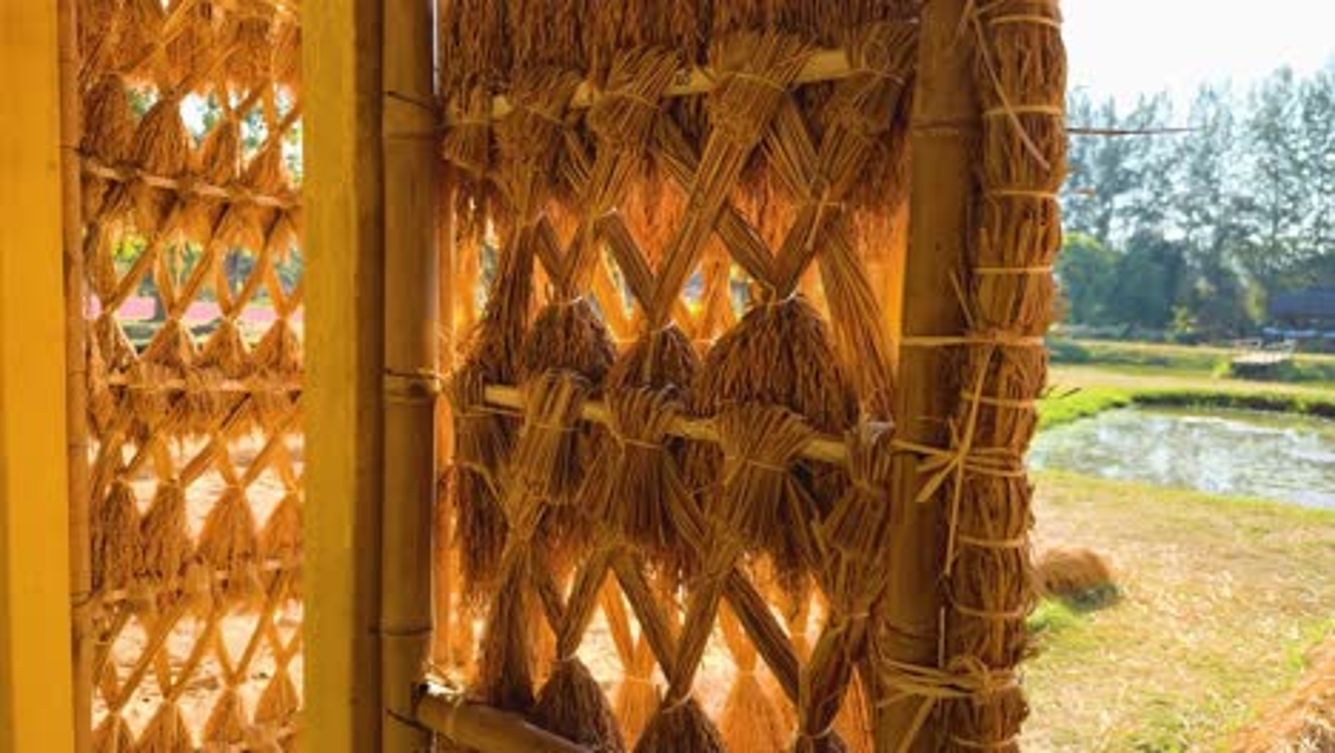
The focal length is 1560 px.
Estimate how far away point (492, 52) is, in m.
2.364
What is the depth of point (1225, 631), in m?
2.717
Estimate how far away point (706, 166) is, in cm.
203.7
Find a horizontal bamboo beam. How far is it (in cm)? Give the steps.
Position in the image: (691, 84)
Opposite edges: (449, 115), (851, 64)
Apparent size = √((851 - 449)² + (115 - 64)²) = 405 px
Real size ≈ 49.8 cm
Depth = focal length · real size / apparent size = 1560 · 49.8 / 405 = 191.8 cm
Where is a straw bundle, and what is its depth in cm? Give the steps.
Position in the image: (526, 520)
Opposite edges: (500, 705), (557, 372)
Apparent size = √((557 - 500)² + (705 - 372)²) = 338 px
Real size ≈ 49.7 cm
Depth = focal length · real size / apparent size = 1560 · 49.7 / 338 = 229.4 cm
